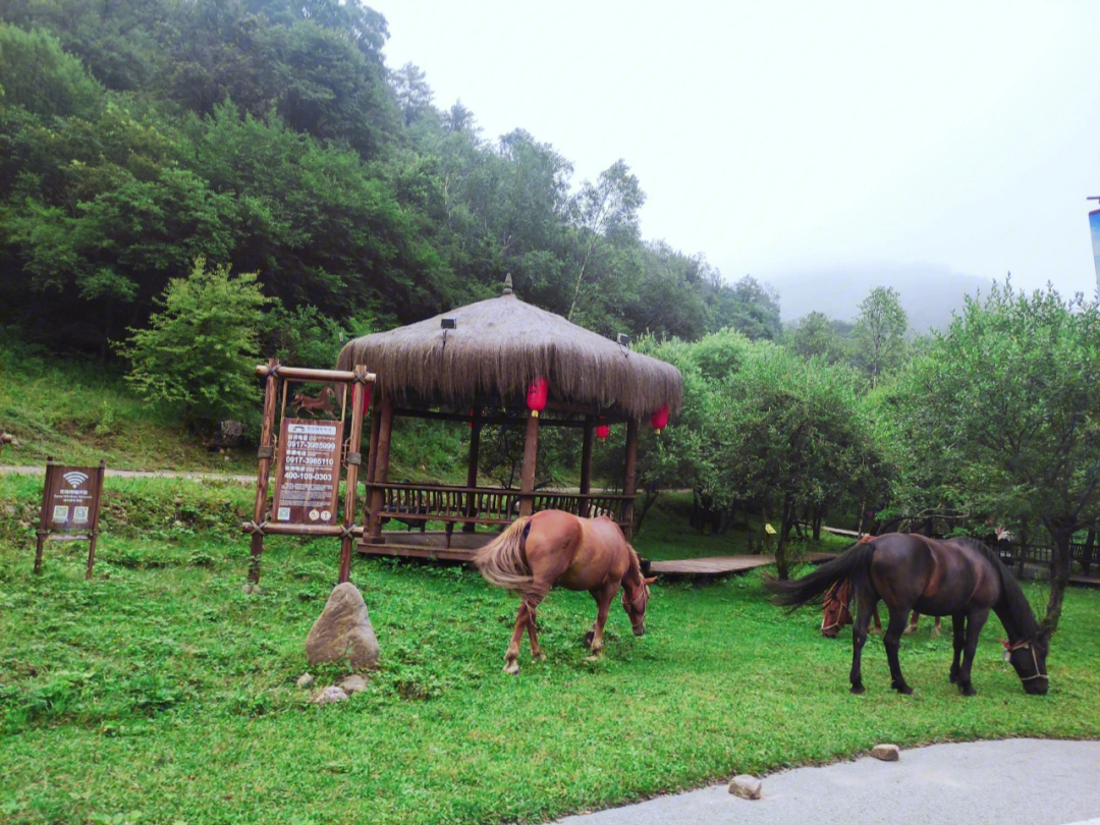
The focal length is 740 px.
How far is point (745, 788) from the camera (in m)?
4.082
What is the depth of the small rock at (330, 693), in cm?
512.1
